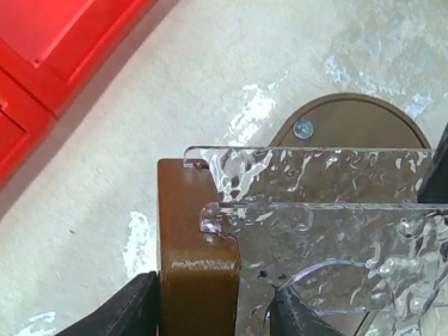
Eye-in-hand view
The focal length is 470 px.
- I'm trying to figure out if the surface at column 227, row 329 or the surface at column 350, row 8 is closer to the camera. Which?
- the surface at column 227, row 329
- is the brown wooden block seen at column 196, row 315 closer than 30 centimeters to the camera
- yes
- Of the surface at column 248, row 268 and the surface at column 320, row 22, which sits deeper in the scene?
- the surface at column 320, row 22
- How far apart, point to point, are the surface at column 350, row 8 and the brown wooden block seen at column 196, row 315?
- 27.3 centimeters
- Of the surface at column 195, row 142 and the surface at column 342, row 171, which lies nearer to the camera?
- the surface at column 342, row 171
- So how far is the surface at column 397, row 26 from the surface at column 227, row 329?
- 27.6 centimeters
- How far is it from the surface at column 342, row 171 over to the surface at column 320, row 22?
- 17.5 centimeters
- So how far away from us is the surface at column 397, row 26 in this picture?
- 32.3 centimeters
